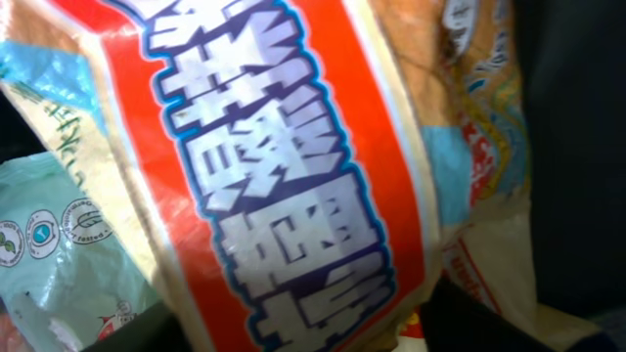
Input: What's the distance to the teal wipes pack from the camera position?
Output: 3.8 inches
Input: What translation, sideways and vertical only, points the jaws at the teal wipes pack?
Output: Left by 2.8 inches and down by 0.1 inches
